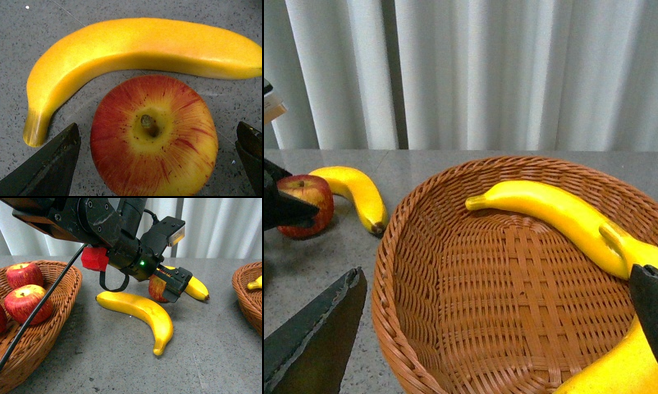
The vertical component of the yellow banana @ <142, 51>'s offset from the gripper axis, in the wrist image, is 2.2cm up.
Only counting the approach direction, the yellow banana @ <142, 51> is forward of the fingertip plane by 5.3cm.
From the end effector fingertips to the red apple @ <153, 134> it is 1.5cm.
